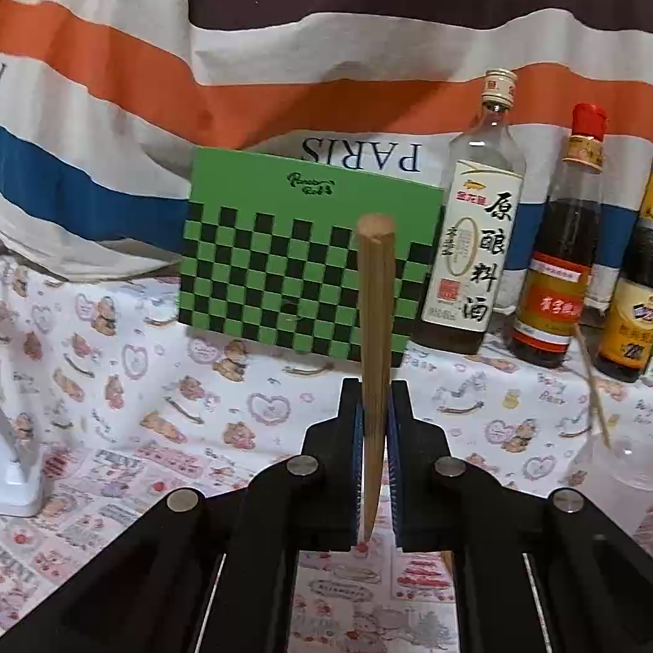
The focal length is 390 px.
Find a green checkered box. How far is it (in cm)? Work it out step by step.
Position in the image: (308, 273)
Edges: (287, 349), (322, 165)
Span in the image = sqrt((322 - 287)**2 + (349 - 165)**2) = 187 px
Real span ~ 13.0 cm
Distance = focal length * real span / span in the image = 390 * 13.0 / 187 = 27.1 cm
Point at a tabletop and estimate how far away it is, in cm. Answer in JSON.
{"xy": [119, 436], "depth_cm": 29.4}
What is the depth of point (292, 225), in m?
0.248
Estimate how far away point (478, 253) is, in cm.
30.8
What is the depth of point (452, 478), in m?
0.067
